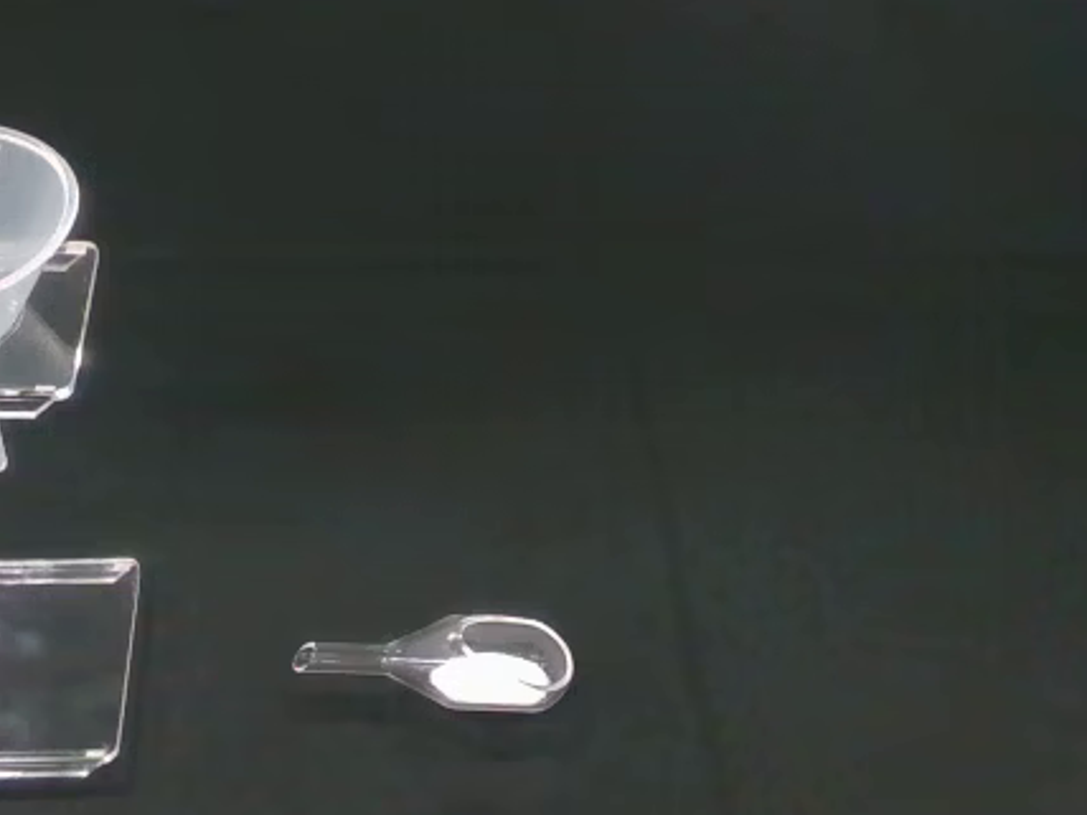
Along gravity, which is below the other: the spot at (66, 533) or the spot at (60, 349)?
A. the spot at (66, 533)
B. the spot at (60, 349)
A
